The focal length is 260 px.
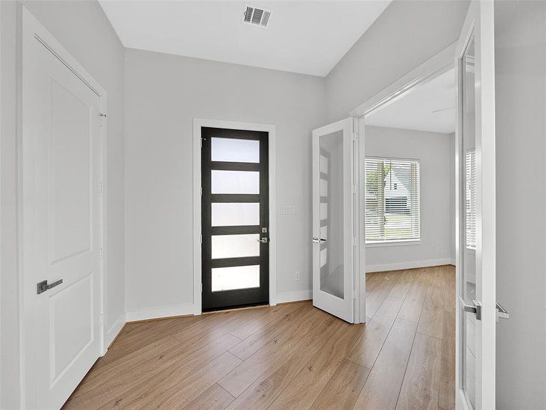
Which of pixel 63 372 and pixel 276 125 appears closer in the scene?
pixel 63 372

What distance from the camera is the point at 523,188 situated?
48.8 inches

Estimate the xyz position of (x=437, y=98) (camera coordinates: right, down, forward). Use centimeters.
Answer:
(256, -167, 412)

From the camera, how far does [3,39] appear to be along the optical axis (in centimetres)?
125

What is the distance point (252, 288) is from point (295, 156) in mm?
1889

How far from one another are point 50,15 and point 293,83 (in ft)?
8.85

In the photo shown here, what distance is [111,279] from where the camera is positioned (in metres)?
2.62

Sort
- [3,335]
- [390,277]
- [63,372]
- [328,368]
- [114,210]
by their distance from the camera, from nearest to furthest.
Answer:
[3,335] → [63,372] → [328,368] → [114,210] → [390,277]

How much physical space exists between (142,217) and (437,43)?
3237 mm

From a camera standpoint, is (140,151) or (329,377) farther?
(140,151)

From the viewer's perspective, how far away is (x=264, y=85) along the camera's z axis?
3553 millimetres

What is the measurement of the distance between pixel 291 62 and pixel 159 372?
12.0 ft

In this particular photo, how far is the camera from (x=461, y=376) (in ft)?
5.06

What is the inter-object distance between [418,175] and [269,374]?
17.7ft

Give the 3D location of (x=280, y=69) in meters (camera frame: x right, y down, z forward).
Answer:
(0.10, -1.85, 3.60)

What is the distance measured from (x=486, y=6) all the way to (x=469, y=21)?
305mm

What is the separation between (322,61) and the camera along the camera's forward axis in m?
3.43

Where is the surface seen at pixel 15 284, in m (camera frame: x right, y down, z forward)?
(-1.29, 0.40, 1.32)

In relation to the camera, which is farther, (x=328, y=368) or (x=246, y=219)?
(x=246, y=219)

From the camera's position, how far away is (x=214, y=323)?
9.85 feet

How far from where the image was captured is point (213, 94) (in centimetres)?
334

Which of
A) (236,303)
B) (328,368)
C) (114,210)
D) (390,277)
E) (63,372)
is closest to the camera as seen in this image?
(63,372)

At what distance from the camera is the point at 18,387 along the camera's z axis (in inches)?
52.2
